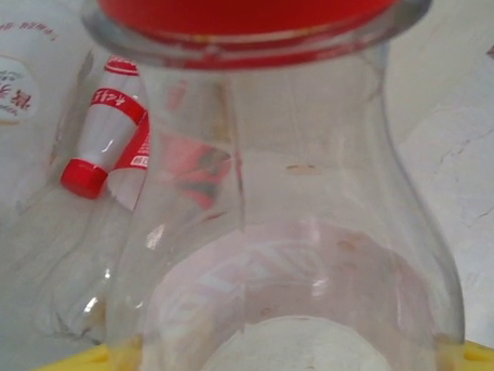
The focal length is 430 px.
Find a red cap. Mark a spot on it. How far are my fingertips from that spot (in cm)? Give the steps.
Where the fingertips would meet: at (287, 360), depth ≈ 9.3 cm
Red cap: at (84, 179), depth ≈ 29.5 cm
Forward = object depth − fingertip depth = 29.5 − 9.3 = 20.2 cm
Right of the fingertips ≈ -14.0 cm
Down from the fingertips ≈ -4.9 cm
Total distance = √(forward² + right² + down²) = √(20.2² + (-14.0)² + (-4.9)²) = 25.1 cm
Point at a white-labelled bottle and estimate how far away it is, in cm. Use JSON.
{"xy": [4, 119], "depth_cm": 26.1}
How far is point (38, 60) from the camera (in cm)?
28.8
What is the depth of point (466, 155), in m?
0.445
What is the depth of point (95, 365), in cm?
7.6
